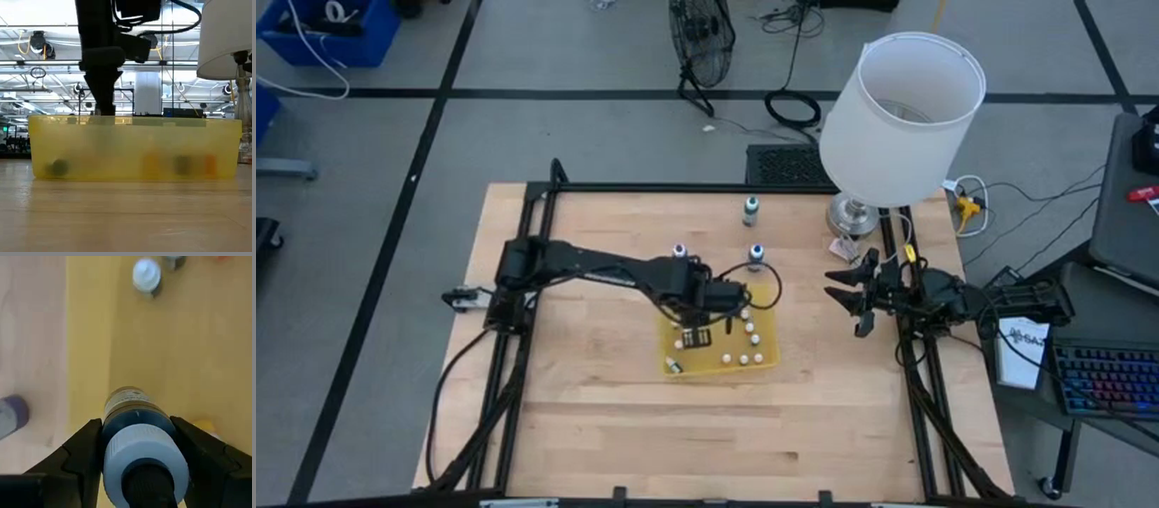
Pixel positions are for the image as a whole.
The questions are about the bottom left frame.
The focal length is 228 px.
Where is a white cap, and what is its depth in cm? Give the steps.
Location: (145, 273)
Edges: (132, 276), (161, 276)
Size in the image = 161 - 132 = 29 px
Actual size ≈ 1.8 cm
Distance = focal length · actual size / size in the image = 228 · 1.8 / 29 = 14.2 cm
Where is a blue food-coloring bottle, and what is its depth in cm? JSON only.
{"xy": [136, 430], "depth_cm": 7.7}
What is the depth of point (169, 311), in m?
0.171
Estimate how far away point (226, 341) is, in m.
0.166
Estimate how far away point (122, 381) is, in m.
0.191
